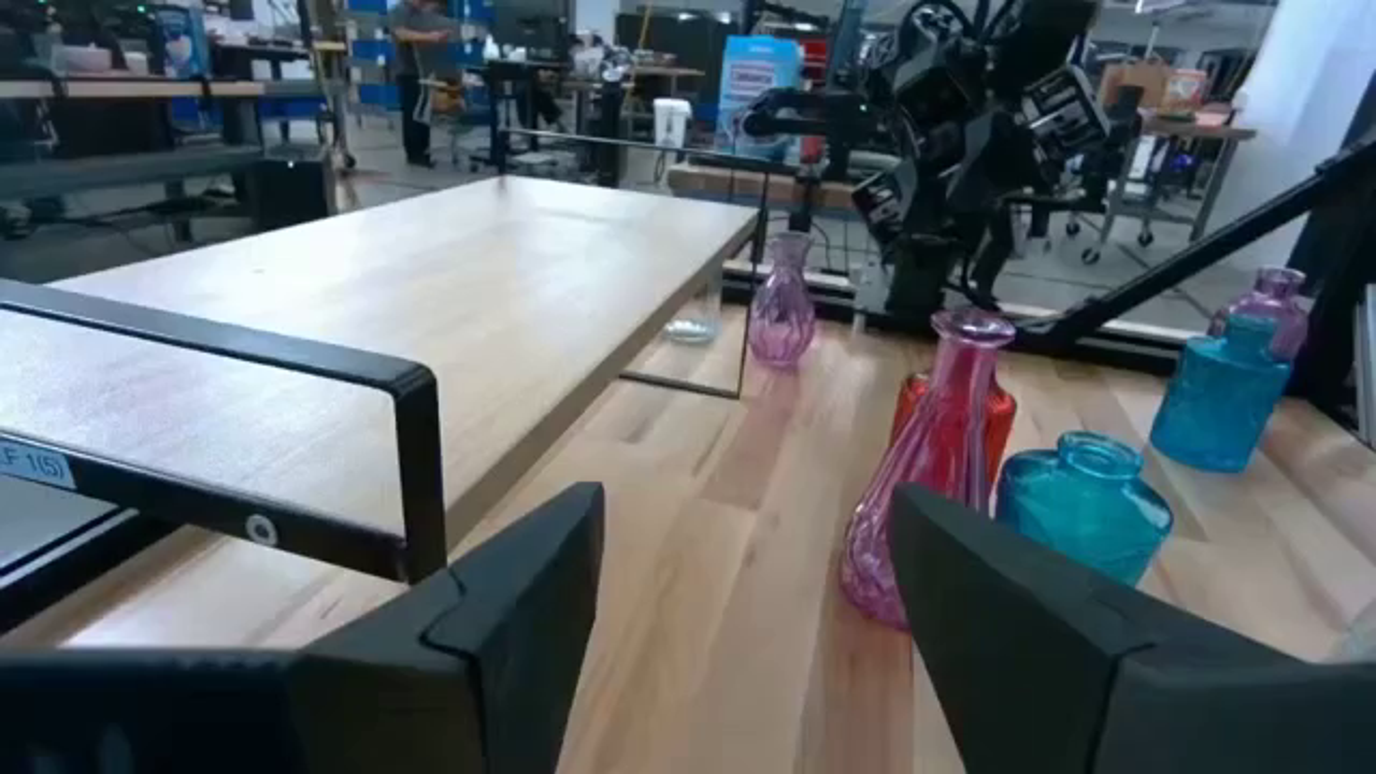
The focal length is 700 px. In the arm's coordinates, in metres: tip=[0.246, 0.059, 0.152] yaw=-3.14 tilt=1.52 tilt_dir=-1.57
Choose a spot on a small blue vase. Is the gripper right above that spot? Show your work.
Small blue vase: pixel (1078, 502)
Where the gripper would land: below the picture
Gap right in the picture ≈ 0.155 m
Gap up in the picture ≈ 0.156 m
Picture right, in the arm's axes = (cos(yaw), sin(yaw)) = (cos(-3.14), sin(-3.14)) = (-1.000, -0.002)
Picture up, in the arm's axes = (-sin(yaw), cos(yaw)) = (0.002, -1.000)
Move = gap right * picture right + gap up * picture up = 0.155 * (-1.000, -0.002) + 0.156 * (0.002, -1.000) = (-0.155, -0.156) m
Target = tip + move = (0.246, 0.059) + (-0.155, -0.156) = (0.091, -0.097) m
Distance to move = sqrt((-0.155)^2 + (-0.156)^2) = 0.220 m
Lined up (within 0.02 m)? 0.220 >= 0.02, so no
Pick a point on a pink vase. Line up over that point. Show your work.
Pink vase: pixel (934, 459)
Where the gripper would land: below the picture
Gap right in the picture ≈ 0.098 m
Gap up in the picture ≈ 0.173 m
Picture right, in the arm's axes = (cos(yaw), sin(yaw)) = (cos(-3.14), sin(-3.14)) = (-1.000, -0.002)
Picture up, in the arm's axes = (-sin(yaw), cos(yaw)) = (0.002, -1.000)
Move = gap right * picture right + gap up * picture up = 0.098 * (-1.000, -0.002) + 0.173 * (0.002, -1.000) = (-0.098, -0.173) m
Target = tip + move = (0.246, 0.059) + (-0.098, -0.173) = (0.148, -0.114) m
Distance to move = sqrt((-0.098)^2 + (-0.173)^2) = 0.199 m
Lined up to begin with (within 0.02 m)? 0.199 >= 0.02, so no
